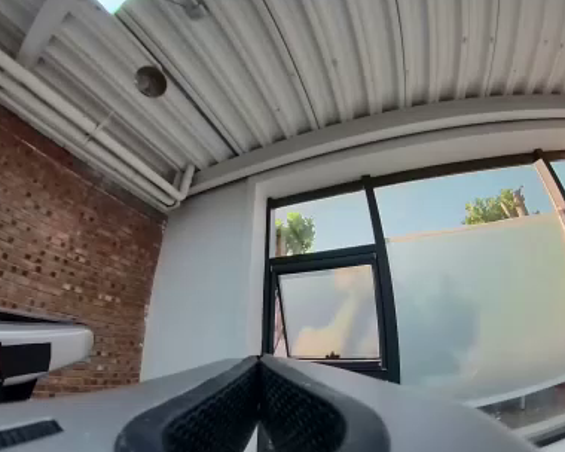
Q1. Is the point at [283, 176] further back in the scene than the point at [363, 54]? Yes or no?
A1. Yes

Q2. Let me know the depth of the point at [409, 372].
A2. Roughly 1.22 m from the viewpoint.

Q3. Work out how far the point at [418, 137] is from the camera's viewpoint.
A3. I'd say 1.58 m.

